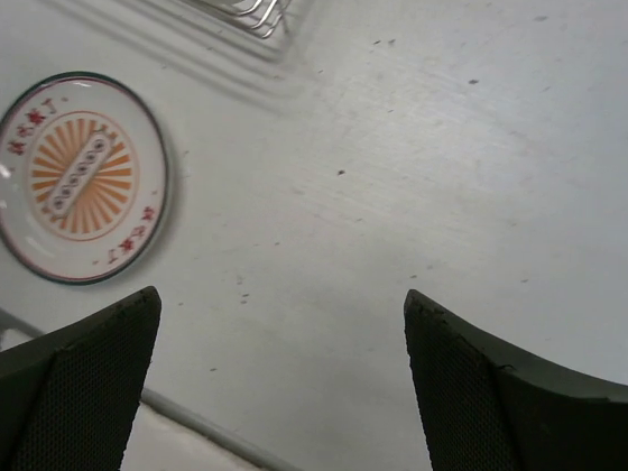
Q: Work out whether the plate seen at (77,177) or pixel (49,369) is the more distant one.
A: the plate seen at (77,177)
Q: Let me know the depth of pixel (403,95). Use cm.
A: 33.9 cm
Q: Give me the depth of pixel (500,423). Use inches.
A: 3.1 in
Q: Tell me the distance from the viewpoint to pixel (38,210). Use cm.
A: 39.0 cm
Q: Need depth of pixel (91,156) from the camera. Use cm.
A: 38.1 cm
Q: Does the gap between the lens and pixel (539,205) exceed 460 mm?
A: no
